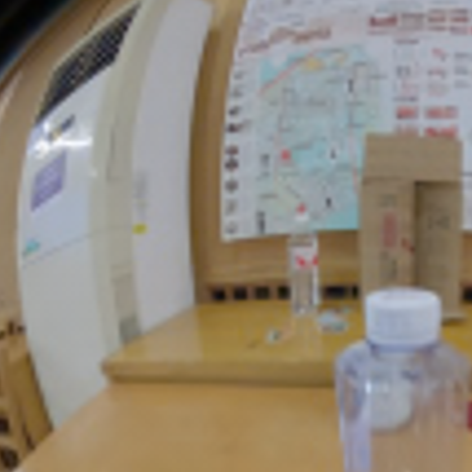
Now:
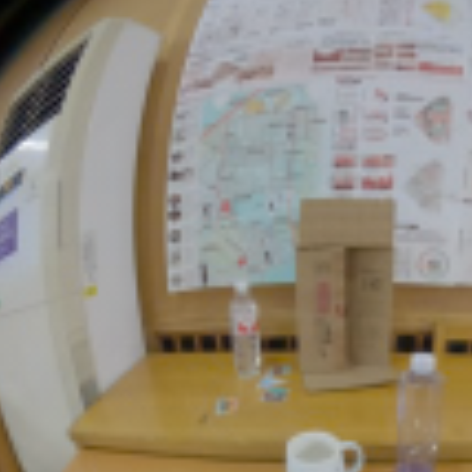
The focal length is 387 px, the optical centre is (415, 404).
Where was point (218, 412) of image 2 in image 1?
[269, 340]
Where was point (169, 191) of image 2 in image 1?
[226, 143]
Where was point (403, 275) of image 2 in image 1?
[470, 222]
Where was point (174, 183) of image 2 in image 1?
[231, 134]
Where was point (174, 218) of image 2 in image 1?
[231, 168]
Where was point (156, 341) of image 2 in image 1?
[207, 293]
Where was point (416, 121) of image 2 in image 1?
out of view
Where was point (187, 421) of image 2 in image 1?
[233, 347]
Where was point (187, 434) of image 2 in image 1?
[232, 357]
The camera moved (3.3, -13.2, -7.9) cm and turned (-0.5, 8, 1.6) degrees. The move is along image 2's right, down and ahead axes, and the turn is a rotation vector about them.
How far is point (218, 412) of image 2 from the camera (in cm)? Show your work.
In image 1: (269, 340)
Lens distortion: too large to triangulate
Depth ≈ 71.3 cm
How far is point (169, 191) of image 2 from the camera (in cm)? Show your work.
In image 1: (226, 143)
Lens distortion: too large to triangulate
Depth ≈ 80.3 cm
